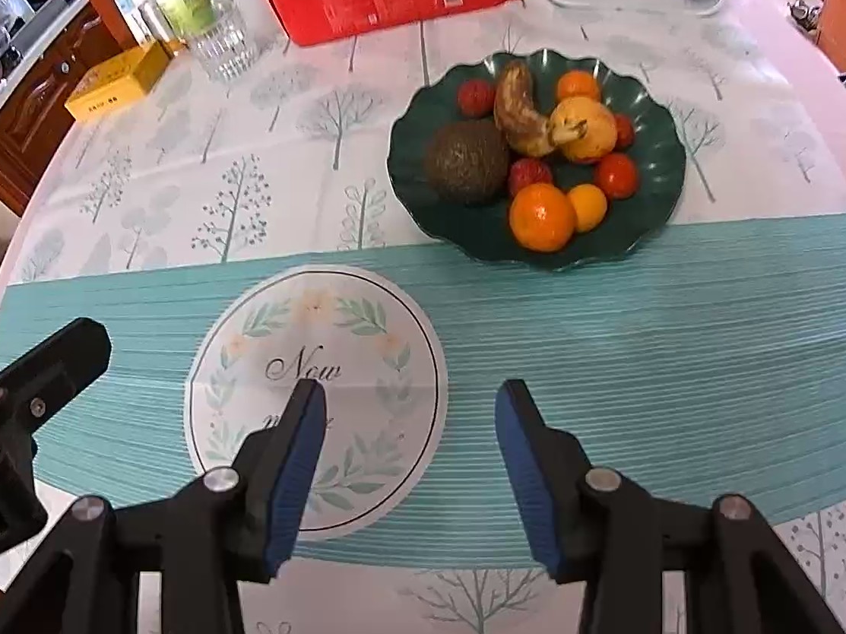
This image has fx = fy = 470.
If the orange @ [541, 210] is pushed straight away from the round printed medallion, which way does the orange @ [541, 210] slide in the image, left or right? Right
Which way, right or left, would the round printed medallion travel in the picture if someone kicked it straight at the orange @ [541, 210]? Right
